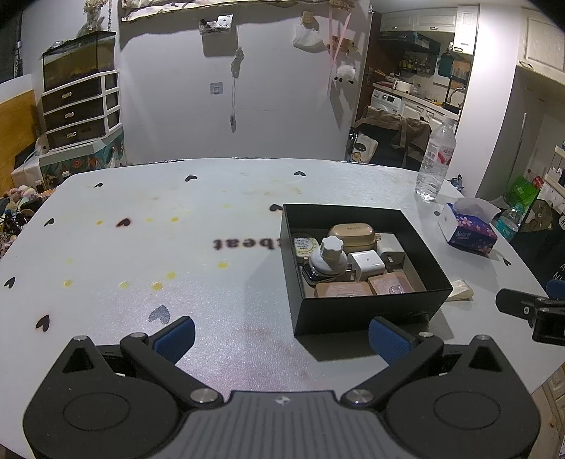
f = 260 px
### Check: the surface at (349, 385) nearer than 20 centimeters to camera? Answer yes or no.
no

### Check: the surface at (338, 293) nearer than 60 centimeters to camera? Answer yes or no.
yes

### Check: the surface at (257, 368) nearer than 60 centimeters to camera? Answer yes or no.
yes

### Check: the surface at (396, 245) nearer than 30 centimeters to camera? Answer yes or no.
no

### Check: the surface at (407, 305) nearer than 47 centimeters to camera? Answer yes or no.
yes

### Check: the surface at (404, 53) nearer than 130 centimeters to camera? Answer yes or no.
no

